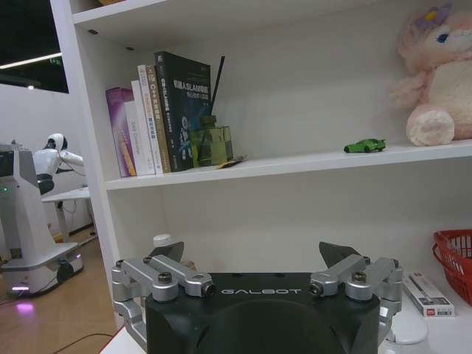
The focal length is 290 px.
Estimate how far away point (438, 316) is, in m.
0.58
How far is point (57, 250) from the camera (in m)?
2.78
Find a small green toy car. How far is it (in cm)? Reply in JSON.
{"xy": [367, 145], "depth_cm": 53.5}
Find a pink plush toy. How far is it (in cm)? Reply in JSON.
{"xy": [435, 43], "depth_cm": 57.4}
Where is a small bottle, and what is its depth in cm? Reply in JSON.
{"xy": [212, 147], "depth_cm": 68.7}
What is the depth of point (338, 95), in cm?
71.8
